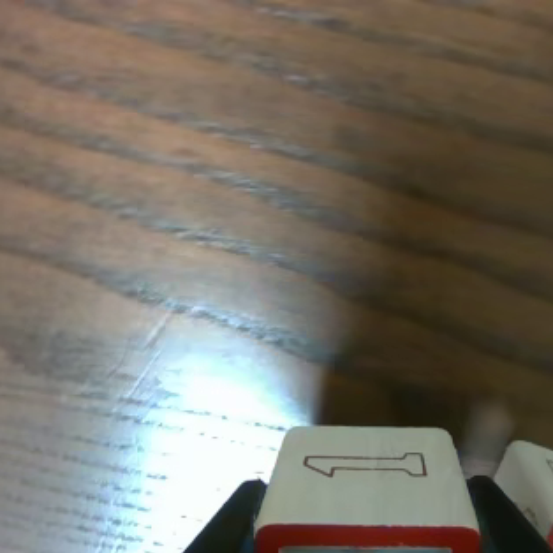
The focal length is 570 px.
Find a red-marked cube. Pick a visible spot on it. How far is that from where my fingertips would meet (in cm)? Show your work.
Where the fingertips would meet: pixel (356, 524), depth: about 9.5 cm
Red-marked cube: pixel (368, 534), depth: about 7.2 cm
Forward = object depth - fingertip depth = 7.2 - 9.5 = -2.3 cm
Right of the fingertips: about 0.2 cm
Down from the fingertips: about -0.7 cm
Distance = sqrt(forward^2 + right^2 + down^2) = sqrt((-2.3)^2 + 0.2^2 + (-0.7)^2) = 2.4 cm
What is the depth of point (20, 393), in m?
0.12
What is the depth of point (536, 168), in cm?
10.8
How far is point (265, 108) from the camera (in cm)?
10.8
